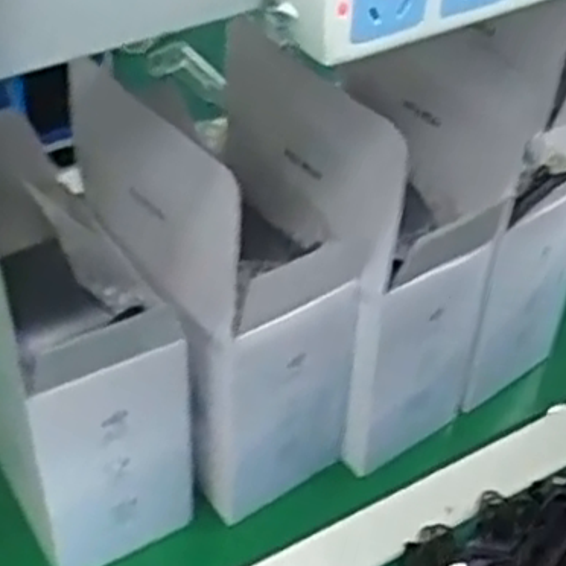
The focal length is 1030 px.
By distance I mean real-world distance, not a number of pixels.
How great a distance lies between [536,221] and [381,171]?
166 millimetres

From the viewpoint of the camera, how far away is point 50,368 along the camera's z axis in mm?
530

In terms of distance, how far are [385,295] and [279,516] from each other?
0.628 feet

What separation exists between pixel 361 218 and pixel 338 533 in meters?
0.241

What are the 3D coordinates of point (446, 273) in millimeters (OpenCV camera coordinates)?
(102, -6, 639)

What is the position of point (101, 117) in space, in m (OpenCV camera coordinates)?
(-0.099, -0.090, 0.564)

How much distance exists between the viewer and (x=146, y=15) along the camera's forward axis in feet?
1.234

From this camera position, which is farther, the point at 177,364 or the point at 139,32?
the point at 177,364

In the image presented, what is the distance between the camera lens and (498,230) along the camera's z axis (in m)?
0.648

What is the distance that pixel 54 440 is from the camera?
56.9 centimetres

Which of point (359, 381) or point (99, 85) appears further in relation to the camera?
point (359, 381)

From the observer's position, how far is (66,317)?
0.586m

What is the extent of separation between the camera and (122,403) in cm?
58.1

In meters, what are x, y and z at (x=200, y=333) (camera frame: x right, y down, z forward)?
(-0.047, 0.029, 0.592)

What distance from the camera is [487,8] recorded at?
0.417 m

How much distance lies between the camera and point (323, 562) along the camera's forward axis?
710 millimetres

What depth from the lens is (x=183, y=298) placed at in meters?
0.587

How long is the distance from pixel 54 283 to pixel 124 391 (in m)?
0.074

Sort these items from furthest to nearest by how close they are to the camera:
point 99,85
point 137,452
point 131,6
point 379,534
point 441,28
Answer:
point 379,534, point 137,452, point 99,85, point 441,28, point 131,6

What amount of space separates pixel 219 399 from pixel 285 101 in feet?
0.605

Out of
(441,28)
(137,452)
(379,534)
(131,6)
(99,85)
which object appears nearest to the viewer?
(131,6)

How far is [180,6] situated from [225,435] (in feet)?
1.132

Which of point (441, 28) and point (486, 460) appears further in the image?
point (486, 460)
